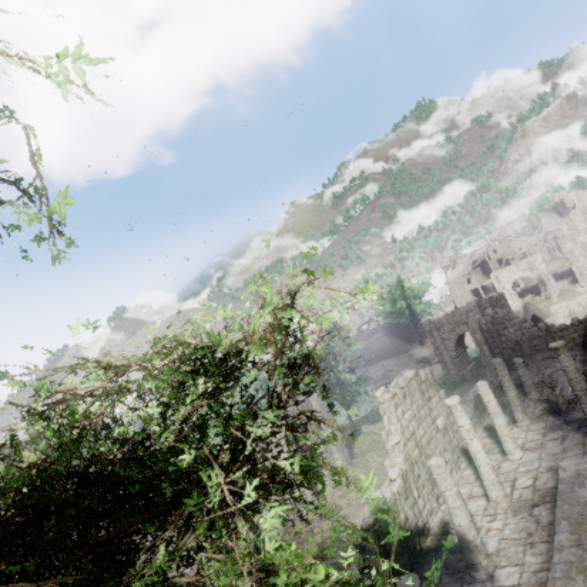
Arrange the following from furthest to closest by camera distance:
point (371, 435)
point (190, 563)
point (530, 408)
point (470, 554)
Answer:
point (371, 435) > point (530, 408) > point (470, 554) > point (190, 563)

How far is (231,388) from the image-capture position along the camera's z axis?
4.04 m

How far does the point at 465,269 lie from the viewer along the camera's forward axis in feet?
254

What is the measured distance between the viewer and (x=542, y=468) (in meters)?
17.0

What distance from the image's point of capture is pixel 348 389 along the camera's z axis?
38.7m

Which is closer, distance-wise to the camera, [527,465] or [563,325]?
[527,465]

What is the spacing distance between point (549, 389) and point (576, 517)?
11.5 m

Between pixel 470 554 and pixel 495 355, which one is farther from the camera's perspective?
pixel 495 355

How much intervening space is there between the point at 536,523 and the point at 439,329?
28.9 m

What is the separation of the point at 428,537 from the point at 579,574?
5855 mm

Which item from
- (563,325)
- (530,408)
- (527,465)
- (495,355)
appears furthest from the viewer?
(495,355)

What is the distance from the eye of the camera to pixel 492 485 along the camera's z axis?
15.9 metres

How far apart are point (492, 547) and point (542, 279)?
58447 mm

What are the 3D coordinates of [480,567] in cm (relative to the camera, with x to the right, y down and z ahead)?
(542, 778, 1300)

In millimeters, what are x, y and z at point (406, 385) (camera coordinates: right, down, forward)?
(4962, 3889, 19350)

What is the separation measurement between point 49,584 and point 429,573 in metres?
2.35

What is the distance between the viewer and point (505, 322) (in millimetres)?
29711

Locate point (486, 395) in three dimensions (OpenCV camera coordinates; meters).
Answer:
(8.27, 4.28, 18.91)

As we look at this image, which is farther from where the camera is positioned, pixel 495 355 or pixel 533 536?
pixel 495 355

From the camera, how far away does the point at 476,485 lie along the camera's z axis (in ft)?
59.1

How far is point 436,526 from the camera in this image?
16.6 m

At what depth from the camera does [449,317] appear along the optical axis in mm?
41326

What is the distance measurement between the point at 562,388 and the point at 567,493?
9960mm
